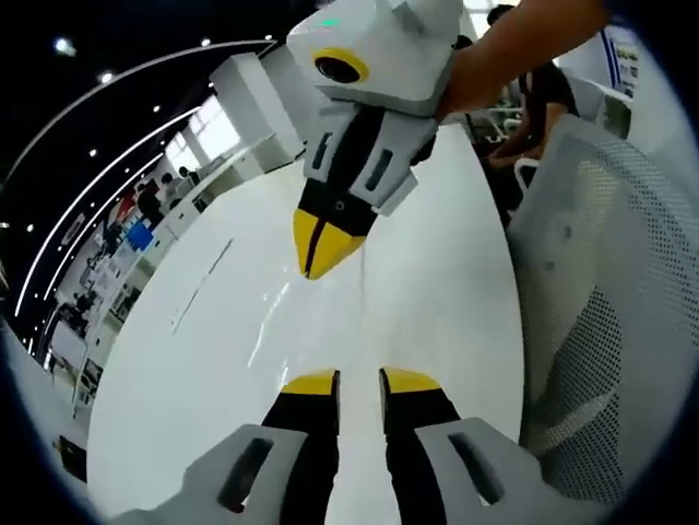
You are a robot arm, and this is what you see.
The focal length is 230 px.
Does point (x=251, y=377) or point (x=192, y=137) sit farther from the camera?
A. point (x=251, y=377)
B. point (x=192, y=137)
B.
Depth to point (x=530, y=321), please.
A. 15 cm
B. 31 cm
A.
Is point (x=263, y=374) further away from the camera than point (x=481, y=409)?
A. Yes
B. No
A.
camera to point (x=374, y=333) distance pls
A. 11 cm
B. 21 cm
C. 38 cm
B.
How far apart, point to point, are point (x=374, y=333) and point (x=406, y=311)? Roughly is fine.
4 cm.
